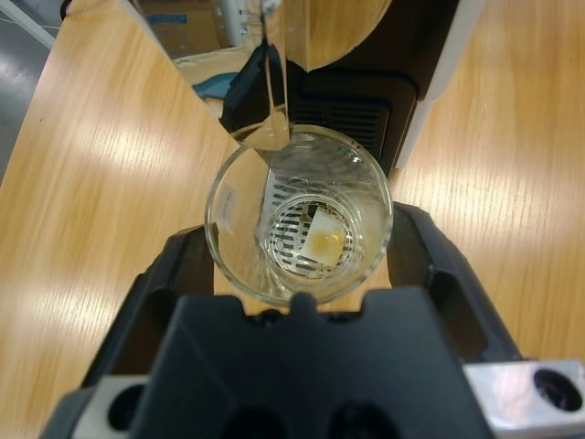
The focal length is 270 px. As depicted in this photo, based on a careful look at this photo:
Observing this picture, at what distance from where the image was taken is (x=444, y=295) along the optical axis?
7.8 centimetres

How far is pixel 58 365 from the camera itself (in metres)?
0.244

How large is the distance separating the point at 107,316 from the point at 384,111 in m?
0.272

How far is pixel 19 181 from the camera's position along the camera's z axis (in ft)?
0.943

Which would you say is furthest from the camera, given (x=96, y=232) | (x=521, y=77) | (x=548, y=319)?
(x=96, y=232)

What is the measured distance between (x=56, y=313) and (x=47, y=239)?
2.93 inches

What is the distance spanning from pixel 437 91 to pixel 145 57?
0.306 m

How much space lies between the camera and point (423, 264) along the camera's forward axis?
0.269ft

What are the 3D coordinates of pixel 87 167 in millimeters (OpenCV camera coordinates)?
(-212, -70, 271)

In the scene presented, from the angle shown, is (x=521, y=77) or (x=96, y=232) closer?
(x=521, y=77)

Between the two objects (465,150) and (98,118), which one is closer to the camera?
(465,150)

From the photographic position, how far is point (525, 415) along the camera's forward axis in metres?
0.043

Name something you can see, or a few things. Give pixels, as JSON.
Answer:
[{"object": "clear glass", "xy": [298, 216]}]

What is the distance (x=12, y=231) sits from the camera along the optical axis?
279 millimetres

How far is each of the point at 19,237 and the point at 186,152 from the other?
205 mm

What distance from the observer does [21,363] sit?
253mm

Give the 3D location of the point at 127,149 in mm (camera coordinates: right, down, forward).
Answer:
(-166, -85, 263)

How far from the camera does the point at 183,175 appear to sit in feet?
0.810
